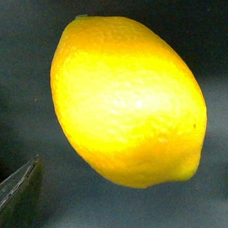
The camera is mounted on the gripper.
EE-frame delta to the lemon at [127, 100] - left: 0.7 cm, up: 2.7 cm, forward: 0.5 cm
